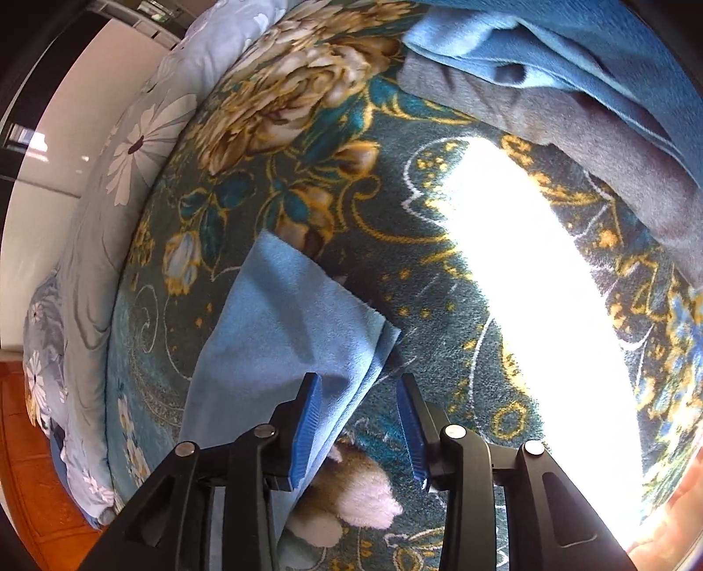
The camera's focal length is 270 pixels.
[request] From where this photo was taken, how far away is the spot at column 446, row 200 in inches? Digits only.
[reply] 5.6
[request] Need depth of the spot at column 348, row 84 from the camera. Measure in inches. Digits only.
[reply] 7.1
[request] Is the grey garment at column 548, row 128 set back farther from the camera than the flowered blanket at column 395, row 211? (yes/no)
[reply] no
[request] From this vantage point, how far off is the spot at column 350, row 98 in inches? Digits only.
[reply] 7.0
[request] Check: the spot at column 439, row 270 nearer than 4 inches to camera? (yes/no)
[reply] no
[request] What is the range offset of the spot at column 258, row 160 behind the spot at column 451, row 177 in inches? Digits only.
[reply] 2.7
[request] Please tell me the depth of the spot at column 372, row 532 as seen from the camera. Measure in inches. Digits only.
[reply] 5.6
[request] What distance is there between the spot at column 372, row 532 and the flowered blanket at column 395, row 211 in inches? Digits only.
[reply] 8.6
